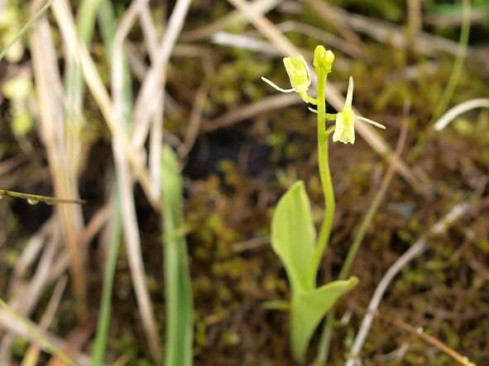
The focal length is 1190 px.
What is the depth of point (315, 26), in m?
0.359
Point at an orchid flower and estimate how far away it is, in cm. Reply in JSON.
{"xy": [349, 120], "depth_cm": 23.3}
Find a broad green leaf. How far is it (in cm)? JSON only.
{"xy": [294, 236], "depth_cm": 27.8}
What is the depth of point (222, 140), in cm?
34.1
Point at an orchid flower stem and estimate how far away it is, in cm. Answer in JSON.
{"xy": [323, 173], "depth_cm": 25.3}
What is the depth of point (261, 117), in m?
0.341
